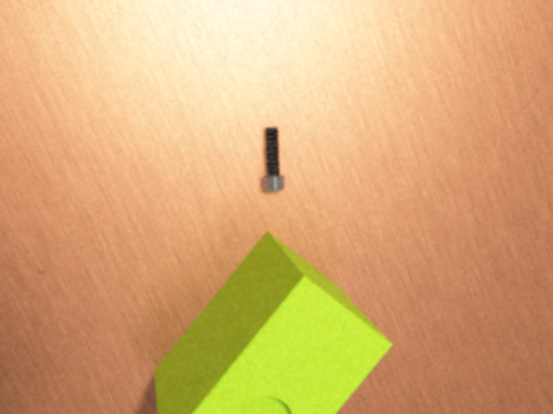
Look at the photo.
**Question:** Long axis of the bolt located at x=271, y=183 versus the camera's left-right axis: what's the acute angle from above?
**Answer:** 89 deg.

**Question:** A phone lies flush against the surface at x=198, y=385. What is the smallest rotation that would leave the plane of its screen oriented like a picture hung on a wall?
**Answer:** 0 deg.

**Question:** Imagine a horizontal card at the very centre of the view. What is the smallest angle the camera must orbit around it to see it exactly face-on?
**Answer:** 14 deg.

